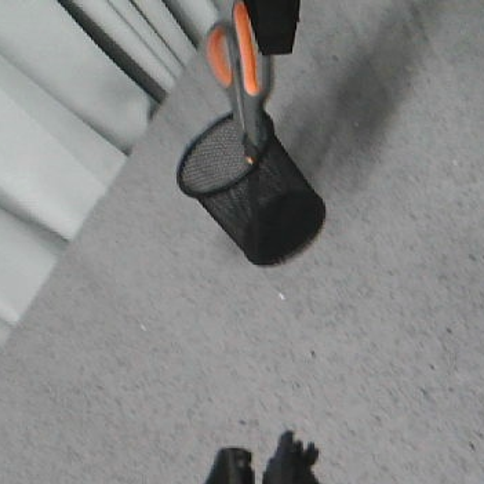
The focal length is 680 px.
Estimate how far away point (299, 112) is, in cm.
68.2
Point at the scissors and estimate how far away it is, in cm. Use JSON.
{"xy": [242, 69], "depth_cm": 47.8}
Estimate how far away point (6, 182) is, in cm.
71.5
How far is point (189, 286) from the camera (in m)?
0.61
